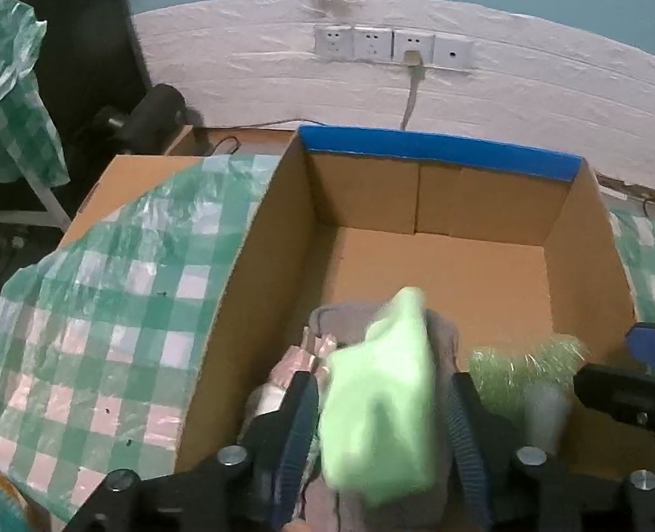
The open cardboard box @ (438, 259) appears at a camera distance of 33.5 cm.
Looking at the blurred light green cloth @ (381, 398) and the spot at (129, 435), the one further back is the spot at (129, 435).
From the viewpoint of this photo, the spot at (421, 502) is 17.4 cm away.
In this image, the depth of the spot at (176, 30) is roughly 79.5 cm.
